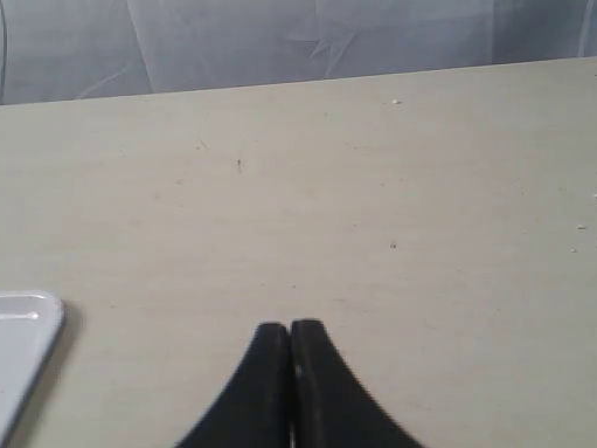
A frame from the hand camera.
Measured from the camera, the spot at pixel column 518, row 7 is 0.754m away.
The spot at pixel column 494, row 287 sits 0.378m from the camera.
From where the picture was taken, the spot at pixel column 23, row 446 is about 0.310m away.
